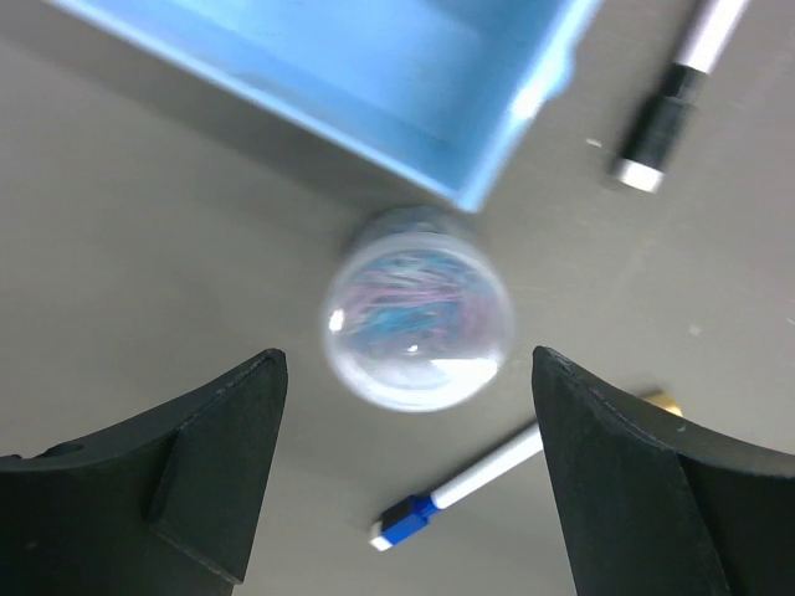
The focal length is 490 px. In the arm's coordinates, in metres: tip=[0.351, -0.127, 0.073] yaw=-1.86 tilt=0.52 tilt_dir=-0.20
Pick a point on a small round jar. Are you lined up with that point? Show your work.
Small round jar: pixel (419, 325)
Where the gripper would land: (409, 342)
Offset right in the picture ≈ 0.004 m
Offset up in the picture ≈ 0.005 m
Picture right, in the arm's axes = (cos(yaw), sin(yaw)) = (cos(-1.86), sin(-1.86)) = (-0.285, -0.958)
Picture up, in the arm's axes = (-sin(yaw), cos(yaw)) = (0.958, -0.285)
Move = offset right · picture right + offset up · picture up = 0.004 · (-0.285, -0.958) + 0.005 · (0.958, -0.285) = (0.004, -0.005) m
Target = tip + move = (0.351, -0.127) + (0.004, -0.005) = (0.355, -0.132) m
Distance to move = √(0.004² + (-0.005)²) = 0.006 m
Lined up (within 0.02 m)? 0.006 < 0.02, so yes
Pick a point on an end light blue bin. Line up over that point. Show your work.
End light blue bin: pixel (374, 87)
Where the gripper would land: (409, 342)
Offset right in the picture ≈ -0.014 m
Offset up in the picture ≈ 0.080 m
Picture right, in the arm's axes = (cos(yaw), sin(yaw)) = (cos(-1.86), sin(-1.86)) = (-0.285, -0.958)
Picture up, in the arm's axes = (-sin(yaw), cos(yaw)) = (0.958, -0.285)
Move = offset right · picture right + offset up · picture up = -0.014 · (-0.285, -0.958) + 0.080 · (0.958, -0.285) = (0.081, -0.009) m
Target = tip + move = (0.351, -0.127) + (0.081, -0.009) = (0.432, -0.136) m
Distance to move = √(0.081² + (-0.009)²) = 0.081 m
Lined up before the move (within 0.02 m)? 0.081 ≥ 0.02, so no
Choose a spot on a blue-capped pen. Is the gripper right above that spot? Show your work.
Blue-capped pen: pixel (478, 482)
Where the gripper would land: (409, 342)
Offset right in the picture ≈ 0.031 m
Offset up in the picture ≈ -0.092 m
Picture right, in the arm's axes = (cos(yaw), sin(yaw)) = (cos(-1.86), sin(-1.86)) = (-0.285, -0.958)
Picture up, in the arm's axes = (-sin(yaw), cos(yaw)) = (0.958, -0.285)
Move = offset right · picture right + offset up · picture up = 0.031 · (-0.285, -0.958) + (-0.092) · (0.958, -0.285) = (-0.097, -0.003) m
Target = tip + move = (0.351, -0.127) + (-0.097, -0.003) = (0.254, -0.130) m
Distance to move = √((-0.097)² + (-0.003)²) = 0.097 m
Lined up (within 0.02 m)? 0.097 ≥ 0.02, so no
